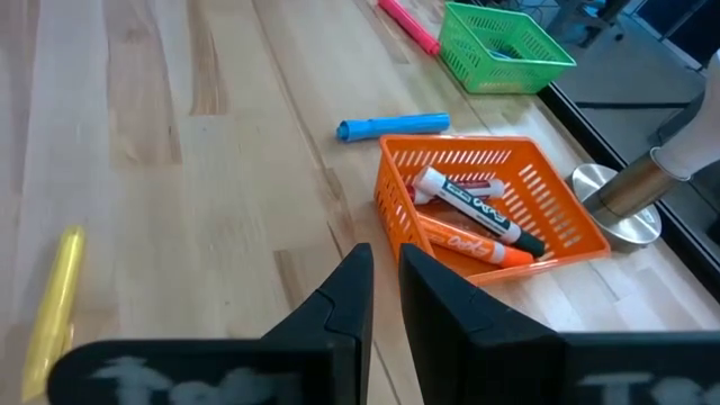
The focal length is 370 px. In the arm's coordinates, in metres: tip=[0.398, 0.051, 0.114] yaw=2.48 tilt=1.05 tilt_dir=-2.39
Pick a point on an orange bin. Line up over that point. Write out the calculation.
Orange bin: pixel (547, 216)
Where the gripper would land: (318, 369)
Offset right in the picture ~ 0.174 m
Offset up in the picture ~ 0.119 m
Picture right, in the arm's axes = (cos(yaw), sin(yaw)) = (cos(2.48), sin(2.48)) = (-0.789, 0.614)
Picture up, in the arm's axes = (-sin(yaw), cos(yaw)) = (-0.614, -0.789)
Move = offset right * picture right + offset up * picture up = 0.174 * (-0.789, 0.614) + 0.119 * (-0.614, -0.789) = (-0.210, 0.013) m
New position = tip + move = (0.398, 0.051) + (-0.210, 0.013) = (0.188, 0.064) m
Length of the move = sqrt((-0.210)**2 + 0.013**2) = 0.210 m
Lined up already (within 0.02 m)? 0.210 >= 0.02, so no
